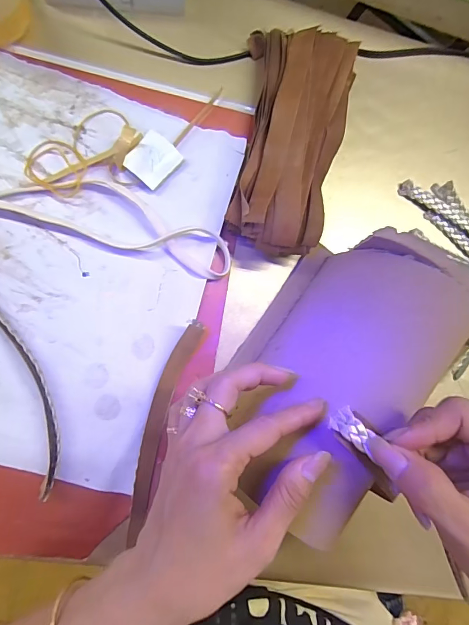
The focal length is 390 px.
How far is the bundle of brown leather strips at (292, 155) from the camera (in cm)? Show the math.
Endpoints: (306, 28), (274, 256)
Real size ≈ 19.8 cm
Size in pixels = √((306 - 274)² + (256 - 28)²) = 230 px
Depth = focal length · real size / size in pixels = 390 · 19.8 / 230 = 33.6 cm
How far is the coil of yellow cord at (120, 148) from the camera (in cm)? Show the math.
Endpoints: (29, 181), (219, 90)
Real size ≈ 17.5 cm
Size in pixels = √((219 - 29)² + (181 - 90)²) = 211 px
Depth = focal length · real size / size in pixels = 390 · 17.5 / 211 = 32.3 cm
